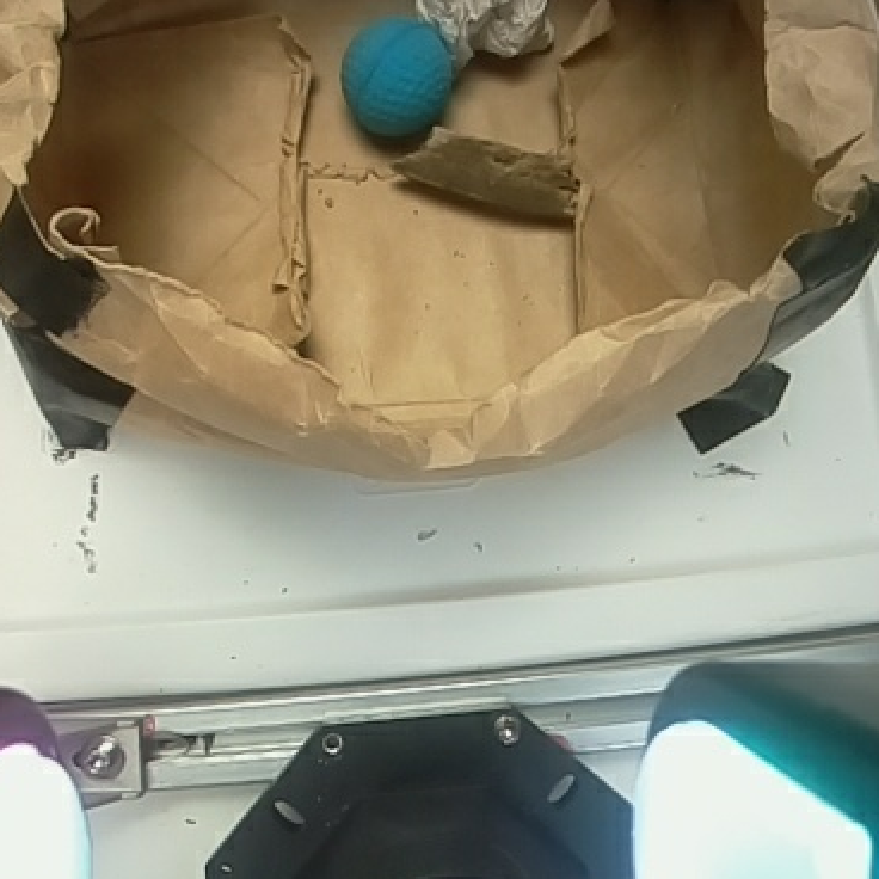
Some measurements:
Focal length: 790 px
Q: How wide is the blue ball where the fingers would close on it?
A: 3.9 centimeters
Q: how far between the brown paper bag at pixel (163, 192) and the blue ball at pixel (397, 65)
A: 9.8 centimeters
